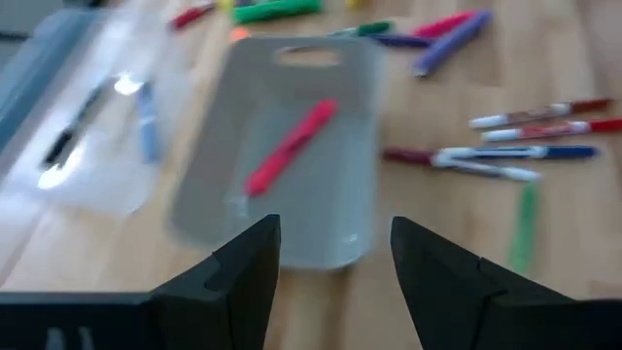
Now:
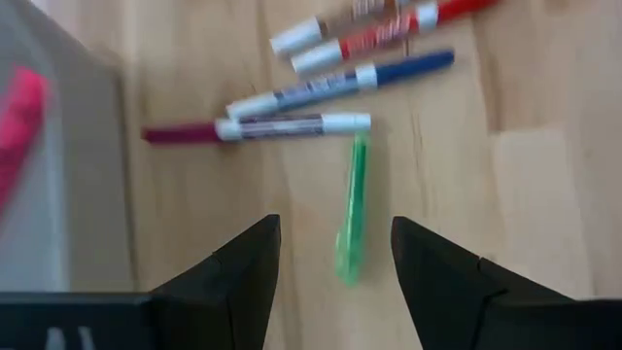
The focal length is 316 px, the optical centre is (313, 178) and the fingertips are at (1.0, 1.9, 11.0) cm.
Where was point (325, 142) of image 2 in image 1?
[503, 183]
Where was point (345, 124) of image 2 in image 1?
[521, 175]
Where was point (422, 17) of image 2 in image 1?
[576, 125]
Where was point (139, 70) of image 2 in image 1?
[383, 114]
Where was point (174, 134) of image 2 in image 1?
[403, 155]
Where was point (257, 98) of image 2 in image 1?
[461, 148]
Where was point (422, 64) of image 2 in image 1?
[573, 152]
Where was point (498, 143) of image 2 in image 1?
out of view
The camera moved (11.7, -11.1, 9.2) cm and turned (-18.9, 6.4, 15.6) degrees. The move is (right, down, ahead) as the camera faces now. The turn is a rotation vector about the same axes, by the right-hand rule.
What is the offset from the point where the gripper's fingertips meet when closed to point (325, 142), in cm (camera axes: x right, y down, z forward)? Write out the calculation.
Match in image 1: (503, 183)
Lens distortion: small
Without the rotation = (503, 183) rotated by (18.9, -6.4, -15.6) degrees = (450, 31)
Shift in x = 450 - 325 = 125 px
Pixels from centre = 450 - 313 = 137 px
Depth = (focal length * move right - pixels from centre * move ahead) / shift = (316 * 11.7 - 137 * 9.2) / 125 = (3697.2 - 1260.4) / 125 = 2436.8 / 125 = 19.5 cm
Right of the camera = (x - centre x) * depth / focal length = (325 - 313) * 19.5 / 316 = 0.7 cm
Down from the camera = (y - centre y) * depth / focal length = (142 - 178) * 19.5 / 316 = -2.2 cm
From the fingertips = (right, down, depth) - fingertips = (0.7, -2.2, 19.5) - (1.0, 1.9, 11.0) = (-0.3, -4.1, 8.5) cm
Between the fingers? no
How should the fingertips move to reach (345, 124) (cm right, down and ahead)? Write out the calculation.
Match in image 1: (521, 175)
Lens distortion: small
Without the rotation = (521, 175) rotated by (18.9, -6.4, -15.6) degrees = (466, 17)
Shift in x = 466 - 345 = 121 px
Pixels from centre = 466 - 313 = 153 px
Depth = (focal length * move right - pixels from centre * move ahead) / shift = (316 * 11.7 - 153 * 9.2) / 121 = (3697.2 - 1407.6) / 121 = 2289.6 / 121 = 18.9 cm
Right of the camera = (x - centre x) * depth / focal length = (345 - 313) * 18.9 / 316 = 1.9 cm
Down from the camera = (y - centre y) * depth / focal length = (124 - 178) * 18.9 / 316 = -3.2 cm
From the fingertips = (right, down, depth) - fingertips = (1.9, -3.2, 18.9) - (1.0, 1.9, 11.0) = (0.9, -5.1, 7.9) cm
Between the fingers? no
